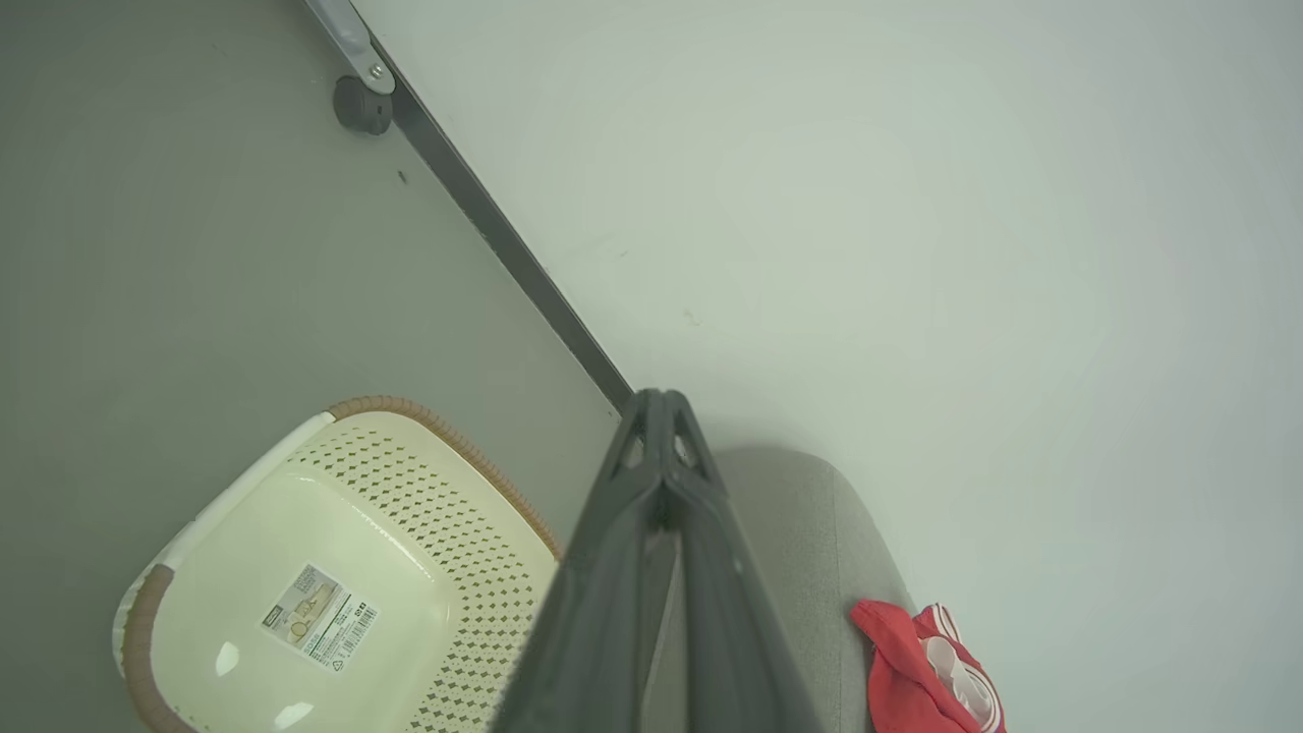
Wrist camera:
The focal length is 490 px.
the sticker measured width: 8.3 centimeters
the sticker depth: 42.3 centimeters
